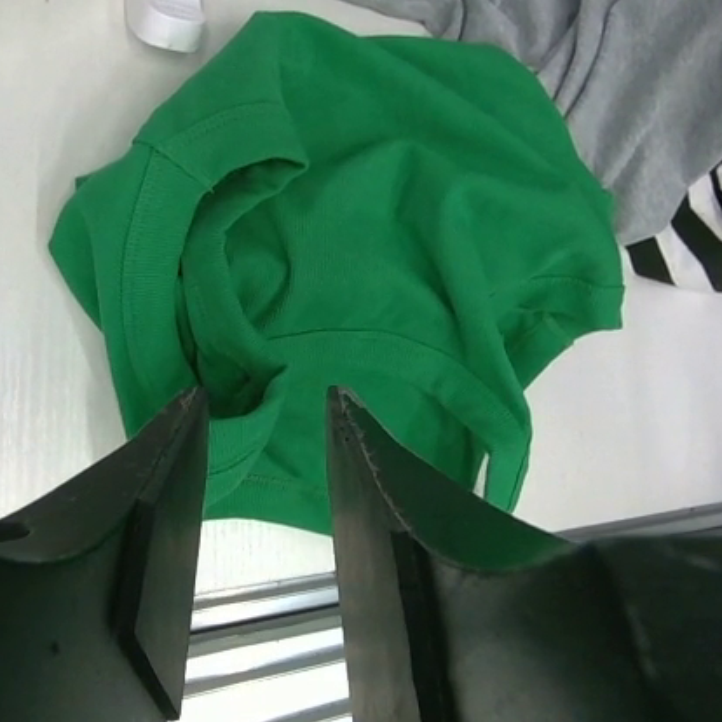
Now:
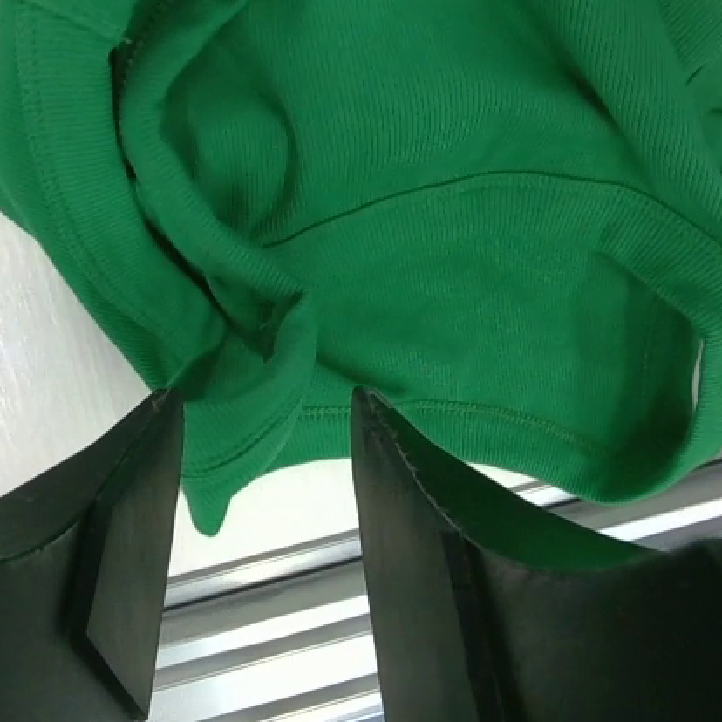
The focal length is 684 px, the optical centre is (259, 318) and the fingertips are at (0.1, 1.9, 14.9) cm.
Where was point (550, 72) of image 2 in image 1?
[424, 275]
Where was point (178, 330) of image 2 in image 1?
[166, 394]
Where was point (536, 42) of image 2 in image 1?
[419, 257]
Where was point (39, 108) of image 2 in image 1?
[144, 215]
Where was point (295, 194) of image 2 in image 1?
[275, 312]
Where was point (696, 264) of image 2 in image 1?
[486, 407]
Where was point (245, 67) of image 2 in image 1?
[267, 227]
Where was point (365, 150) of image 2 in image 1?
[321, 295]
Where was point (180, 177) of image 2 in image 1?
[226, 276]
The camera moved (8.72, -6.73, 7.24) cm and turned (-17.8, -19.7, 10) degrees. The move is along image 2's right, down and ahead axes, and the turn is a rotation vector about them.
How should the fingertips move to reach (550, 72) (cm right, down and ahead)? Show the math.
Match in image 1: (424, 275)
Lens distortion: small
Without the rotation = (424, 275) rotated by (17.8, 19.7, -10) degrees = (702, -40)
Parallax in x = 702 - 550 = 152 px
Pixels from centre = 702 - 259 = 443 px
Depth = (focal length × move right - pixels from centre × move ahead) / parallax = (684 × 8.72 - 443 × 7.24) / 152 = (5964.48 - 3207.32) / 152 = 2757.16 / 152 = 18.1 cm
Right of the camera = (x - centre x) × depth / focal length = (550 - 259) × 18.1 / 684 = 7.7 cm
Down from the camera = (y - centre y) × depth / focal length = (72 - 318) × 18.1 / 684 = -6.5 cm
Offset = (right, down, depth) - fingertips = (7.7, -6.5, 18.1) - (0.1, 1.9, 14.9) = (7.6, -8.4, 3.2) cm
Between the fingers? no
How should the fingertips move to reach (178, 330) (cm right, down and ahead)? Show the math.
Match in image 1: (166, 394)
Lens distortion: small
Without the rotation = (166, 394) rotated by (17.8, 19.7, -10) degrees = (401, 172)
Parallax in x = 401 - 178 = 223 px
Pixels from centre = 401 - 259 = 142 px
Depth = (focal length × move right - pixels from centre × move ahead) / parallax = (684 × 8.72 - 142 × 7.24) / 223 = (5964.48 - 1028.08) / 223 = 4936.4 / 223 = 22.1 cm
Right of the camera = (x - centre x) × depth / focal length = (178 - 259) × 22.1 / 684 = -2.6 cm
Down from the camera = (y - centre y) × depth / focal length = (330 - 318) × 22.1 / 684 = 0.4 cm
Offset = (right, down, depth) - fingertips = (-2.6, 0.4, 22.1) - (0.1, 1.9, 14.9) = (-2.7, -1.5, 7.2) cm
Between the fingers? no
